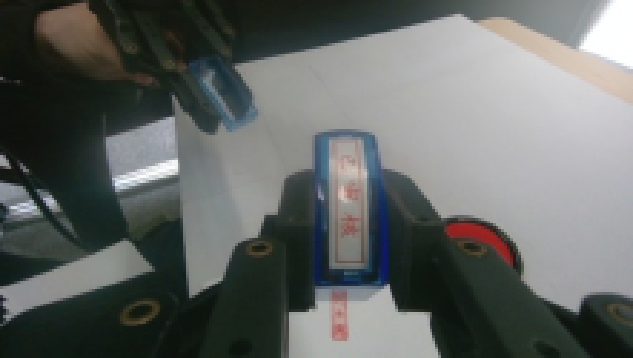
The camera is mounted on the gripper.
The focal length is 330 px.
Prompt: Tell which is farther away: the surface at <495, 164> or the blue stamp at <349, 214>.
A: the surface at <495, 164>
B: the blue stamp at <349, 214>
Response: A

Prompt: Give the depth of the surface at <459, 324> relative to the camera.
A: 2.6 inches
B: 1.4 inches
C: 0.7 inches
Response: A

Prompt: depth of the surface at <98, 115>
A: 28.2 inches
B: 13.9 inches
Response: B

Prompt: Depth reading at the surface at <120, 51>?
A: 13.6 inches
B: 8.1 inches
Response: B

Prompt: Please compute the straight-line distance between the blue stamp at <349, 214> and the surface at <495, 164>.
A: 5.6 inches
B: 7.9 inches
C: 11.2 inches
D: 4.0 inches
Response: C

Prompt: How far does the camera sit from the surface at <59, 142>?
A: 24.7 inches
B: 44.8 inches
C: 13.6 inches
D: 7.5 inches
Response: C

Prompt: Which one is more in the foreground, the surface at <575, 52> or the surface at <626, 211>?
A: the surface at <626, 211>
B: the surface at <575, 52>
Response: A

